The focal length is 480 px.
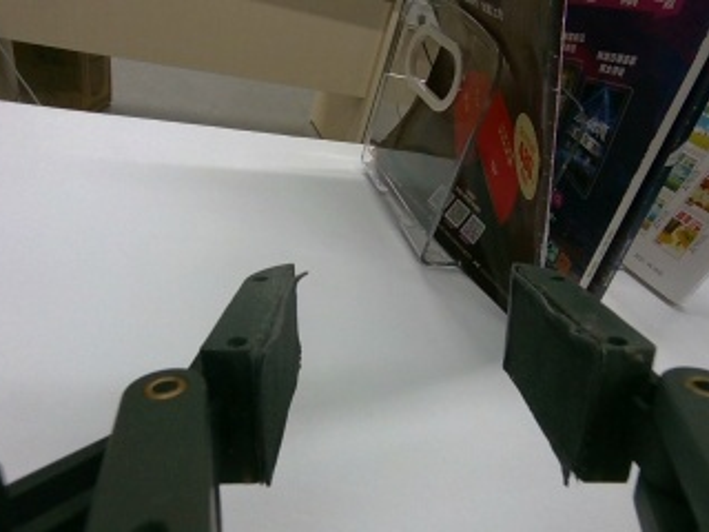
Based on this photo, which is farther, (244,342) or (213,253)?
(213,253)

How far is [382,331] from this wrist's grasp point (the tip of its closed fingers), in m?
0.161

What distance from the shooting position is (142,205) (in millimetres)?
306

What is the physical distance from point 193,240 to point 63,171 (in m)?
0.103

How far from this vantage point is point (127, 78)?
208.7 cm

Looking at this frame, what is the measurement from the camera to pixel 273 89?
2478 millimetres

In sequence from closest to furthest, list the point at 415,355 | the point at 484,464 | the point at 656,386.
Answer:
the point at 656,386 < the point at 484,464 < the point at 415,355

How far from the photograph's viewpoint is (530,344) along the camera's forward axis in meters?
0.092

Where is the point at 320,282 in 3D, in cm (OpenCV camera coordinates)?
(-2.0, 1.0, 29.1)

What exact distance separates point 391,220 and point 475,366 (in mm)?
147

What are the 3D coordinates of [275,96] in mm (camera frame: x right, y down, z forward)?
(-392, -851, 2420)

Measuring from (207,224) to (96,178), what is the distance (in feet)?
0.266

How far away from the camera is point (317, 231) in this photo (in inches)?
13.20

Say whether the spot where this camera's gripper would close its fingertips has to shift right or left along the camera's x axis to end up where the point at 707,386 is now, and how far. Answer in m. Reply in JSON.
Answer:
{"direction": "right", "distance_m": 0.037}

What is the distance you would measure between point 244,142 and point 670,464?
1.311 feet

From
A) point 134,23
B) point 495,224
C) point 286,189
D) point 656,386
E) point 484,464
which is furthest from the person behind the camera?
point 134,23

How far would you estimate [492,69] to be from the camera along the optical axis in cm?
26.6

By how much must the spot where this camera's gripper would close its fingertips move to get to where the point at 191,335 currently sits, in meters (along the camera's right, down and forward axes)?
(-0.090, 0.026, 0.119)

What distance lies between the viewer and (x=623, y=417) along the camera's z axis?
7.3cm

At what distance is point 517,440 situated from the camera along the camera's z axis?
0.766ft

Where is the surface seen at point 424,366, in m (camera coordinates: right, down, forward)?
(0.038, 0.054, 0.258)

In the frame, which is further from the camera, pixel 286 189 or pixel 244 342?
pixel 286 189

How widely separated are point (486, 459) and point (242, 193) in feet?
0.782

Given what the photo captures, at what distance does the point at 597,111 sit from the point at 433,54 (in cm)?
11.2

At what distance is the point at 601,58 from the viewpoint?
0.912 feet

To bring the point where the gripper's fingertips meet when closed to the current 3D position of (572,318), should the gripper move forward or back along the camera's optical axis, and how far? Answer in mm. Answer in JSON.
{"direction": "back", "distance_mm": 33}
